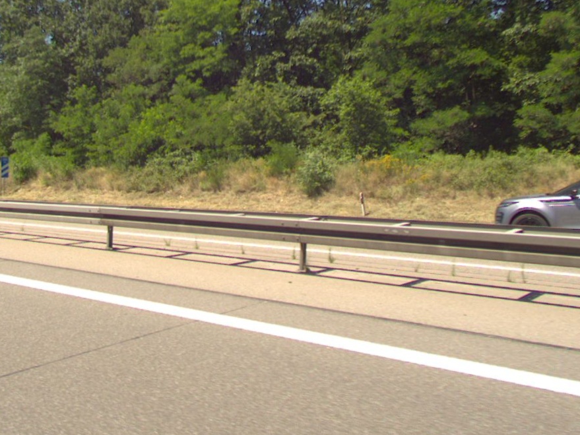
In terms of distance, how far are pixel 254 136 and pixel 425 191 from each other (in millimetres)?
10871

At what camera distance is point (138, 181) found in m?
39.7

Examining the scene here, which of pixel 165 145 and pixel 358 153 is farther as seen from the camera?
pixel 165 145

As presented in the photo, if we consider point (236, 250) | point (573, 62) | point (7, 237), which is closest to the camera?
point (236, 250)

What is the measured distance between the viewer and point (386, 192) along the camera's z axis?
30.8 m

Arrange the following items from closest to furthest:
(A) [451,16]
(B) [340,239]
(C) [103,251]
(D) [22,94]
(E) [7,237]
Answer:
(B) [340,239], (C) [103,251], (E) [7,237], (A) [451,16], (D) [22,94]

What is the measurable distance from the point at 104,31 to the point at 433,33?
2909cm

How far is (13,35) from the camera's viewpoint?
62896 millimetres

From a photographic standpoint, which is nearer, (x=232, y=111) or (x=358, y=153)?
(x=358, y=153)

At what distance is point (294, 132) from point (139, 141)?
9776 mm

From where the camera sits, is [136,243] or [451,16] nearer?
[136,243]

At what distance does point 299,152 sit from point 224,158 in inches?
211

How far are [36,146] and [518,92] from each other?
35.8 metres

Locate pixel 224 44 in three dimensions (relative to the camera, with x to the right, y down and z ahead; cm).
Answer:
(-487, -1259, 4852)

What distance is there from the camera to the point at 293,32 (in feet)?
151

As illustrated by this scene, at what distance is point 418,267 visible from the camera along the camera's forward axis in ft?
33.9

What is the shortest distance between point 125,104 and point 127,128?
773 cm

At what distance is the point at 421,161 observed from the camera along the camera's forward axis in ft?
105

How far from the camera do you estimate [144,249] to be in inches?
453

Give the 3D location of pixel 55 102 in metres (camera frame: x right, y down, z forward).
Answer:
(-21.55, -10.18, 57.58)

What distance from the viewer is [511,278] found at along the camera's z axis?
9264 mm

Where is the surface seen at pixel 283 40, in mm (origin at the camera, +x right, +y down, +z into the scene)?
(-545, -13783, 52411)

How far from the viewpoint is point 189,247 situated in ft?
40.5
